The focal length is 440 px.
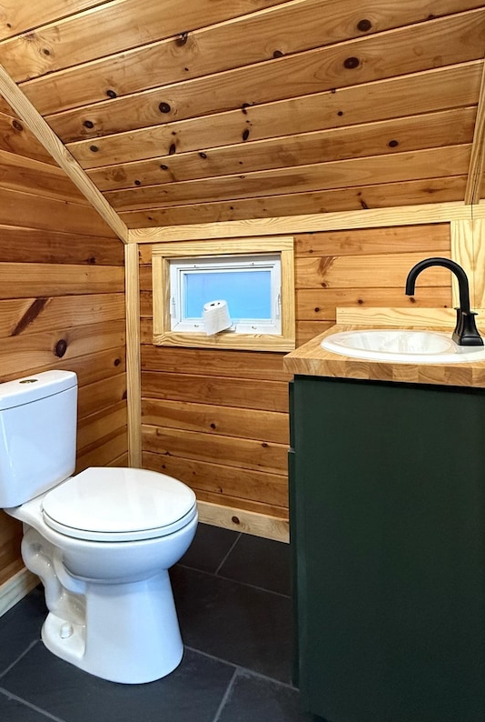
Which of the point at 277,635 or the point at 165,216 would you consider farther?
the point at 165,216

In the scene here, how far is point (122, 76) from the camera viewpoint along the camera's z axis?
137 cm

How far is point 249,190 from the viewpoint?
1.71 metres

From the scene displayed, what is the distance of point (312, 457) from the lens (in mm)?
923

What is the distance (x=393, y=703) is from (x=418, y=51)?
153 cm

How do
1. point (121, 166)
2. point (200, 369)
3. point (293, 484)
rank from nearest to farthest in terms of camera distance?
point (293, 484) → point (121, 166) → point (200, 369)

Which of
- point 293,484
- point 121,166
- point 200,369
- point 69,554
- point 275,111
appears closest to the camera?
point 293,484

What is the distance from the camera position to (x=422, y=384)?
828mm

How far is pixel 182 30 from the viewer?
1.22 m

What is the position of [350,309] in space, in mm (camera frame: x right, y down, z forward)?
(414, -197, 1731)

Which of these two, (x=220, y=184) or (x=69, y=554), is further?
(x=220, y=184)

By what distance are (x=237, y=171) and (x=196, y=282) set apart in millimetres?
593

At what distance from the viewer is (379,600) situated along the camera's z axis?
2.99 feet

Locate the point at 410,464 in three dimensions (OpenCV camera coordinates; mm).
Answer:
(320, 198, 854)

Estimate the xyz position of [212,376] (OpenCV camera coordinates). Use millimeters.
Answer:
(-141, 74, 2010)

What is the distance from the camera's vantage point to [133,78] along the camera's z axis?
4.48ft

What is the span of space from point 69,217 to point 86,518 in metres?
1.16

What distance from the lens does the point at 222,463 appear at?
6.66 feet

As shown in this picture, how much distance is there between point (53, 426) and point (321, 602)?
0.99 meters

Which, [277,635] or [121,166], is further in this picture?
[121,166]

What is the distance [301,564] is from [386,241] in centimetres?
120

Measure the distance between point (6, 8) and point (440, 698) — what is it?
6.63ft

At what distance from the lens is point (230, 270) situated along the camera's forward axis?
6.54ft
